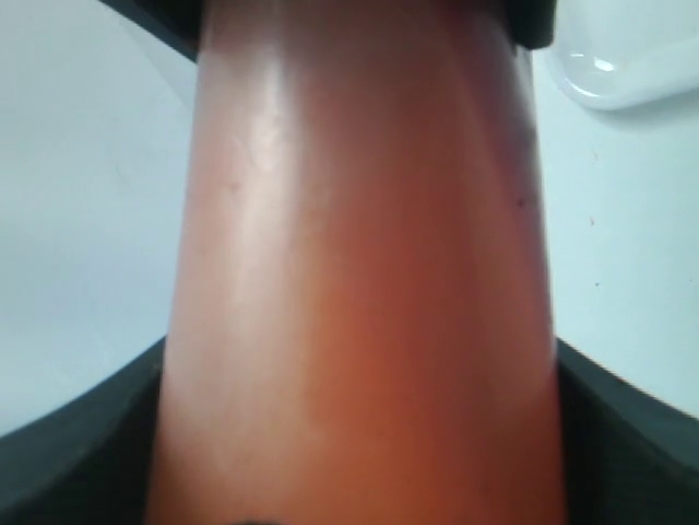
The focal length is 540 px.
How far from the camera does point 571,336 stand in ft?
1.017

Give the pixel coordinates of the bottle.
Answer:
(360, 273)

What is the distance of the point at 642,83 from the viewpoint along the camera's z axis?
0.734 ft

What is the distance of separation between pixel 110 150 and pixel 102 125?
0.069 feet

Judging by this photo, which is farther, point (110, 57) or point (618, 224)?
point (110, 57)

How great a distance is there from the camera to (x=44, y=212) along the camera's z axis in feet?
1.363

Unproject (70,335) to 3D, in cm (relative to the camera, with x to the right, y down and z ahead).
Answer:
(-21.4, 7.5, 41.9)

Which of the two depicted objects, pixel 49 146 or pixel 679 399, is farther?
pixel 49 146

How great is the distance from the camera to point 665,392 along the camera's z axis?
27.0 cm

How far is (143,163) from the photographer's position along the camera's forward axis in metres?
0.455

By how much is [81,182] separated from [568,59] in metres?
0.362

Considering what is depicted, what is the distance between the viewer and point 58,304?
0.417m

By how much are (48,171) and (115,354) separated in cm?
15.2

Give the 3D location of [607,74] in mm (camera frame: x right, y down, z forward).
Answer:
(113, -71, 237)

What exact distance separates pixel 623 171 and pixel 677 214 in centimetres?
3.0

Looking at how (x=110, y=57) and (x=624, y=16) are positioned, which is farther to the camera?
(x=110, y=57)

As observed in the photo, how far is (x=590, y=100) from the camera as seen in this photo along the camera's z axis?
24.9 centimetres

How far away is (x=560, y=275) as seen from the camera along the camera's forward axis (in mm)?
301
